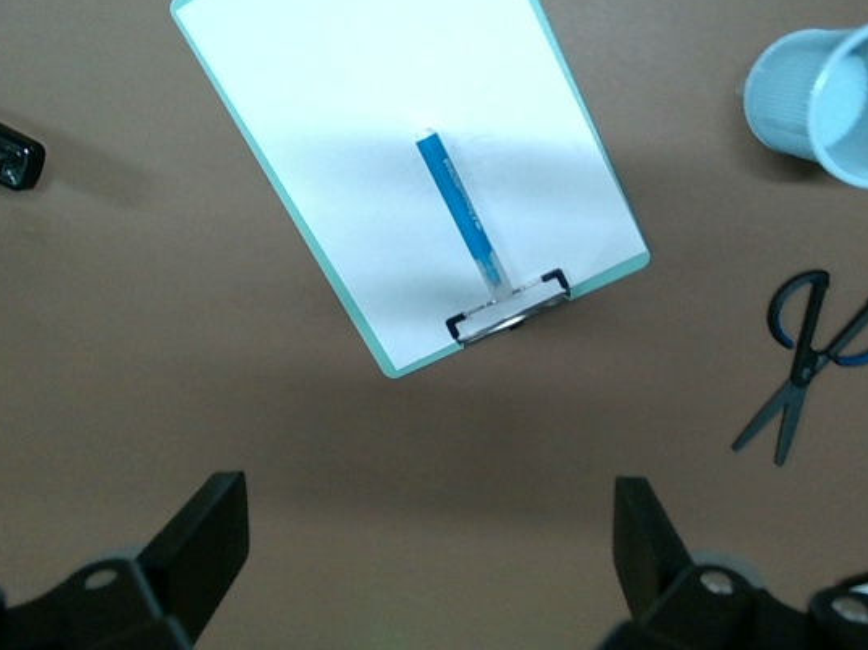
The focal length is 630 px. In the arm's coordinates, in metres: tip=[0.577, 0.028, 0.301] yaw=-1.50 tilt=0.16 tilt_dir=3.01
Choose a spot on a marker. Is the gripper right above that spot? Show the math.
Marker: at (461, 211)
Spot straight below the gripper: (470, 240)
Error right in the image ≈ -0.006 m
Error up in the image ≈ 0.022 m
Image right, in the arm's axes = (cos(yaw), sin(yaw)) = (cos(-1.50), sin(-1.50)) = (0.071, -0.997)
Image up, in the arm's axes = (-sin(yaw), cos(yaw)) = (0.997, 0.071)
Move = error right * image right + error up * image up = -0.006 * (0.071, -0.997) + 0.022 * (0.997, 0.071) = (0.022, 0.008) m
Goal = tip + move = (0.577, 0.028) + (0.022, 0.008) = (0.599, 0.036) m
Distance to move = sqrt(0.022^2 + 0.008^2) = 0.023 m
Lined up (within 0.02 m)? 0.023 >= 0.02, so no
